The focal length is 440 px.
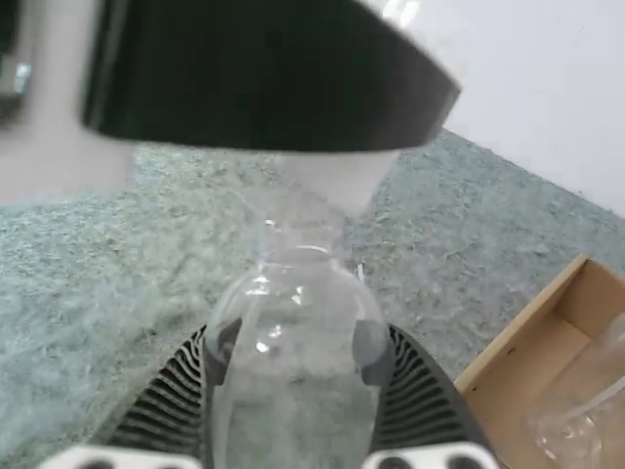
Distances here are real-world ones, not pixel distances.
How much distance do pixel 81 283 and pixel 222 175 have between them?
0.473 feet

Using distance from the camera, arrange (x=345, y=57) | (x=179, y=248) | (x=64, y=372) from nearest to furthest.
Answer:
(x=345, y=57) → (x=64, y=372) → (x=179, y=248)

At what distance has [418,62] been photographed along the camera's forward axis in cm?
10.6

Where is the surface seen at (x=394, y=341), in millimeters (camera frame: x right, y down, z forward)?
(18, 26, 108)

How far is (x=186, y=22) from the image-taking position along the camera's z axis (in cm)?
8.0

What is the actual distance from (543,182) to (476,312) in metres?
0.211

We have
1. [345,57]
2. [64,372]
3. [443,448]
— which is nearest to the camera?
[443,448]

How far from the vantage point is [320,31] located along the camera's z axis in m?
0.091

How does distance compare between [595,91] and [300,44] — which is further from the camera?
[595,91]

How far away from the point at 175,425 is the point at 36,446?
0.174 m

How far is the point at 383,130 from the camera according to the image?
11.2 cm

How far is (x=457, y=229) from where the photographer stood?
366 millimetres

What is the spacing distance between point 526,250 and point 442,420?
312 mm

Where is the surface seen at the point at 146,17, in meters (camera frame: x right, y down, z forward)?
(-0.030, -0.038, 0.076)

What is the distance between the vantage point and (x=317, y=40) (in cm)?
9.1

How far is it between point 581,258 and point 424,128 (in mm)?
206

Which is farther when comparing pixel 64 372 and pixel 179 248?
pixel 179 248

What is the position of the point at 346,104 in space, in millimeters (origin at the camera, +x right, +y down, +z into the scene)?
(6, -31, 103)

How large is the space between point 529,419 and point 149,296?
0.233 m

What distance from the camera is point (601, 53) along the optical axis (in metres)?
0.374

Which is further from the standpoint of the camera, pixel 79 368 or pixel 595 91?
pixel 595 91

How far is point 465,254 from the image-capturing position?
34.5 centimetres

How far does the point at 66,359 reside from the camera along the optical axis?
0.774ft
